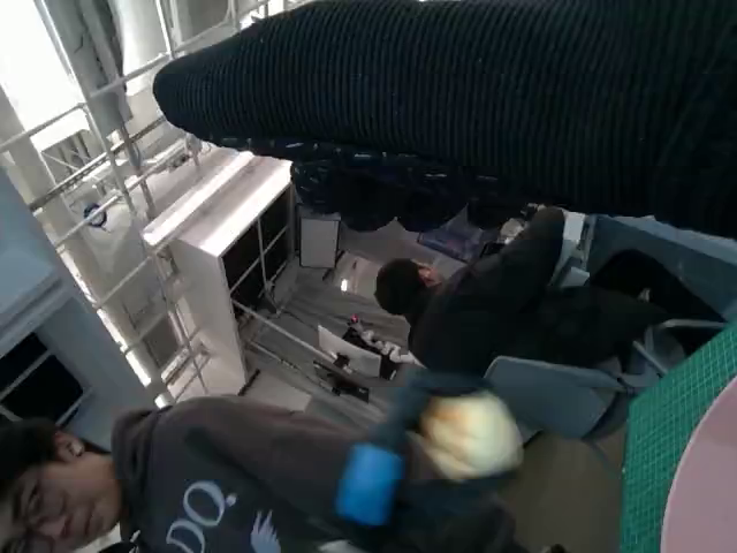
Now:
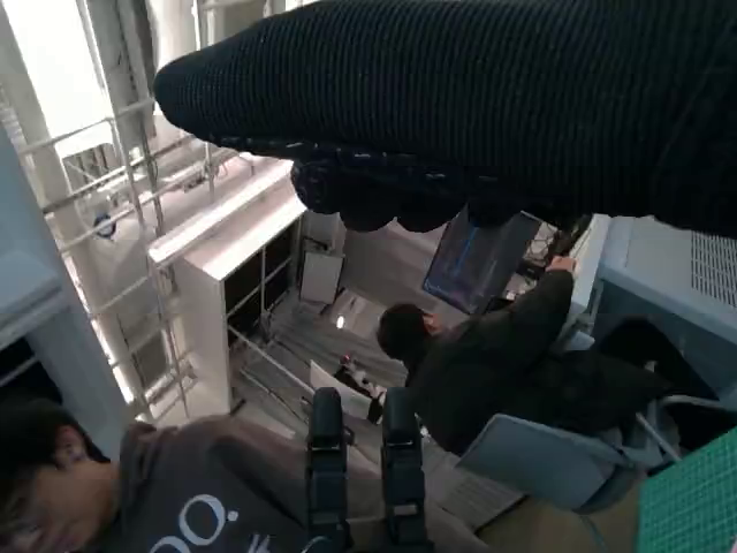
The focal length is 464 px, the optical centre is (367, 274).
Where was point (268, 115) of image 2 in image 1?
on the gripper
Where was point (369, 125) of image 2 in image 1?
on the gripper
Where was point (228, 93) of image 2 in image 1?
on the gripper
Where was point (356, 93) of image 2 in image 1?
on the gripper
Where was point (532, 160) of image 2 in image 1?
on the gripper
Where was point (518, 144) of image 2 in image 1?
on the gripper
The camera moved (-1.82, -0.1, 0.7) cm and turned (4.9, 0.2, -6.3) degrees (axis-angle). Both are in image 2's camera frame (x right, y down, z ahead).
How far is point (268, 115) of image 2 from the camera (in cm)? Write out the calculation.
Same point in image 1: it moves with the camera, so can't triangulate
Depth ≈ 7.5 cm
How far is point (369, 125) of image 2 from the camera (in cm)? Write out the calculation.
Same point in image 1: it moves with the camera, so can't triangulate
Depth ≈ 6.9 cm
